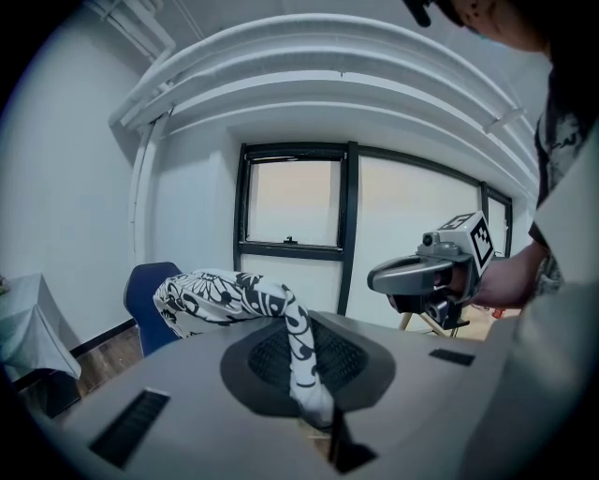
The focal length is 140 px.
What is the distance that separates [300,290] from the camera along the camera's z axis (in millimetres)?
1166

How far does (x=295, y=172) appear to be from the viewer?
111.1 cm

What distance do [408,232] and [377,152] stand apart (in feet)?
2.31

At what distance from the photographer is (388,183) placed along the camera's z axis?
0.99 metres

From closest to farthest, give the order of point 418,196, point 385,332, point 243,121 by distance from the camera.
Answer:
point 385,332, point 243,121, point 418,196

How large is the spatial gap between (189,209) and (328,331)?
119.2 cm

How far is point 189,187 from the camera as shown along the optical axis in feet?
2.85

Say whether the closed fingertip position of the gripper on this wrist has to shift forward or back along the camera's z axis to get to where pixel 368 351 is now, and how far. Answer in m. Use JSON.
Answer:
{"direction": "back", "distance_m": 0.059}

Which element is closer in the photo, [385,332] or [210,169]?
[385,332]

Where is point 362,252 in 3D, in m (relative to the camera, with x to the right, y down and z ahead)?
(0.489, 0.093, 1.049)

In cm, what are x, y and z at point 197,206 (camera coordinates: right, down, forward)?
(-73.7, -24.4, 86.9)

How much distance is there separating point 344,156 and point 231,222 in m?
1.04

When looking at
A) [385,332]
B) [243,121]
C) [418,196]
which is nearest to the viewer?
[385,332]

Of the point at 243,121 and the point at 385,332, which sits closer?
the point at 385,332

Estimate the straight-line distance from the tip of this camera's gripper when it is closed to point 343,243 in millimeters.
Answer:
985

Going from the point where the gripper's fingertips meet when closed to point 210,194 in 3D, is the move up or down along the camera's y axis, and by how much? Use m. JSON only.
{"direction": "up", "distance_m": 0.363}

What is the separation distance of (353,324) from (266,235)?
3.772 ft

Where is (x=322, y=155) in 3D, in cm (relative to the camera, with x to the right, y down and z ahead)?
(17.5, -67.2, 100.4)

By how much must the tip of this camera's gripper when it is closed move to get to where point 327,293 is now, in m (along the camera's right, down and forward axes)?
(0.221, 0.397, 1.036)

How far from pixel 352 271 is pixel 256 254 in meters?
0.78

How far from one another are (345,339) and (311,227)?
1.09m

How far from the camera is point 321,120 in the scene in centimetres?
75.4

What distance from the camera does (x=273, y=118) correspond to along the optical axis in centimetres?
75.2

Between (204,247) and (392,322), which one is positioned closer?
(204,247)

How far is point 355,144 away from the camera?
943 mm

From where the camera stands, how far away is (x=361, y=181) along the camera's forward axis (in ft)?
3.31

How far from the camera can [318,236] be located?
114.3 centimetres
